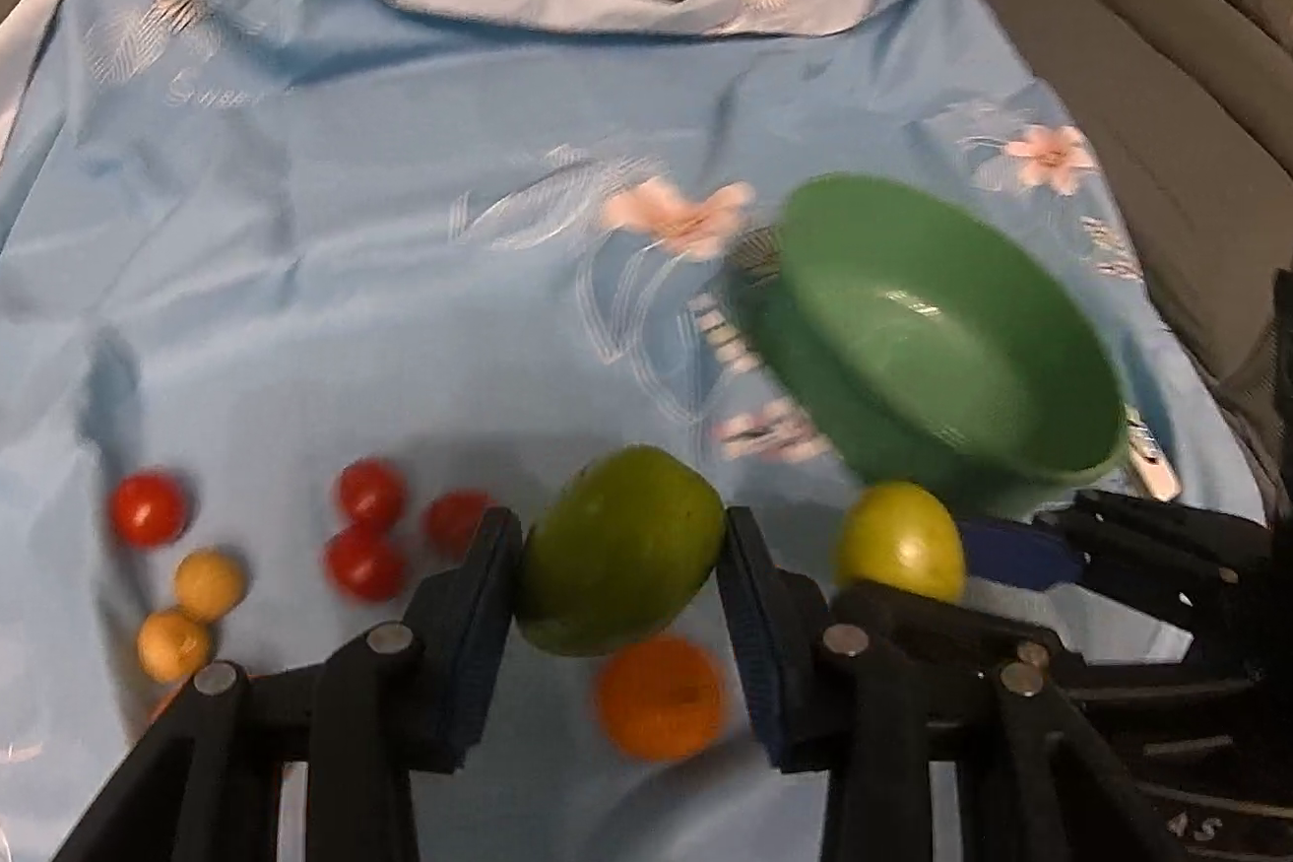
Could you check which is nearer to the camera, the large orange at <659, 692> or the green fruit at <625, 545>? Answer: the green fruit
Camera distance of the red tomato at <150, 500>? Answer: about 16.7 centimeters
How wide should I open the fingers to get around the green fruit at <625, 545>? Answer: about 3.0 centimeters
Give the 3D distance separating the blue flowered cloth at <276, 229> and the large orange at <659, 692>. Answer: about 26.8 centimeters
